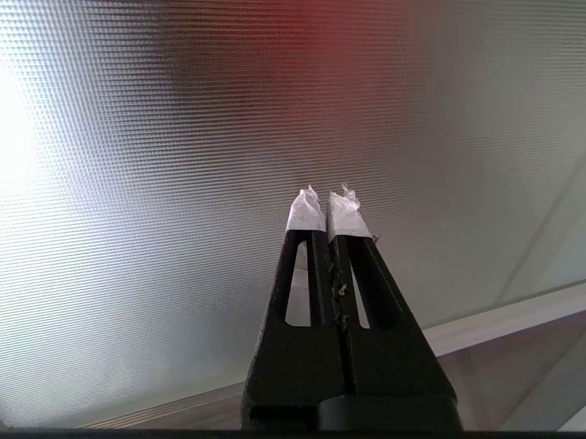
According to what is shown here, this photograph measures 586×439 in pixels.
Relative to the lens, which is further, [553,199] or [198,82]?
[553,199]

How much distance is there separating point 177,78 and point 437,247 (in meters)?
0.257

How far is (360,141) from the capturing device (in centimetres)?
27.2

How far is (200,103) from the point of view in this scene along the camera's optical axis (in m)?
0.231

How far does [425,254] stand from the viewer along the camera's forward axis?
0.355m

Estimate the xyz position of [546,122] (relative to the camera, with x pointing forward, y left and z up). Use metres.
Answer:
(0.292, -0.189, 0.072)

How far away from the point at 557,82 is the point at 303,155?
18.5 centimetres

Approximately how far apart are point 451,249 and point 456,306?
0.310ft

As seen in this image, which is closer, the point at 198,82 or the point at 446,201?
the point at 198,82

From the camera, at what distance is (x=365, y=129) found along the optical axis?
10.51 inches

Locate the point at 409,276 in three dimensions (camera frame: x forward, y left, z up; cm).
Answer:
(36.9, -10.9, -5.4)

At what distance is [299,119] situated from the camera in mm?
253

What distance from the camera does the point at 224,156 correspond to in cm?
25.7

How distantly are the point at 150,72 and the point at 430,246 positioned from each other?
0.263m

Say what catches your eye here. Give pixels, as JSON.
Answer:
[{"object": "ribbed translucent panel", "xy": [142, 183]}]

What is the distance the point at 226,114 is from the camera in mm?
241

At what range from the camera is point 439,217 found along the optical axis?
331 mm
